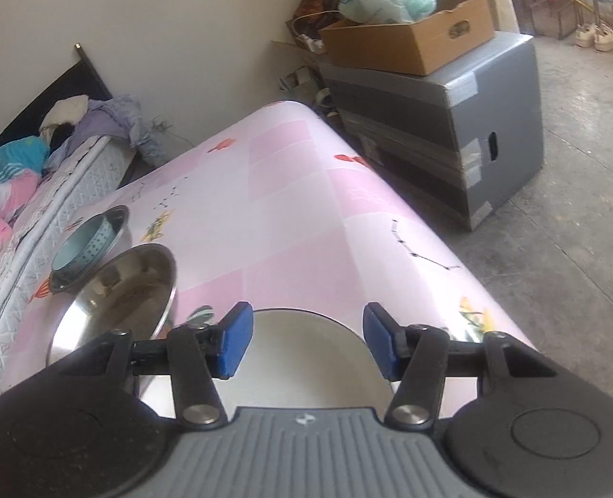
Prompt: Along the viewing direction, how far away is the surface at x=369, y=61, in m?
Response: ~0.783 metres

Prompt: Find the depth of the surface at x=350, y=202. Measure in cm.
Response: ~33.4 centimetres

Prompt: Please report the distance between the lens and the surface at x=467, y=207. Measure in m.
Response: ~0.800 metres

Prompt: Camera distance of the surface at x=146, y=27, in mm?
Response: ~1475 millimetres

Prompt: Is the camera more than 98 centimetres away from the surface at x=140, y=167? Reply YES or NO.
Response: YES

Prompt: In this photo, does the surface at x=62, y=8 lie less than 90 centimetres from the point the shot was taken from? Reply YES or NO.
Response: NO

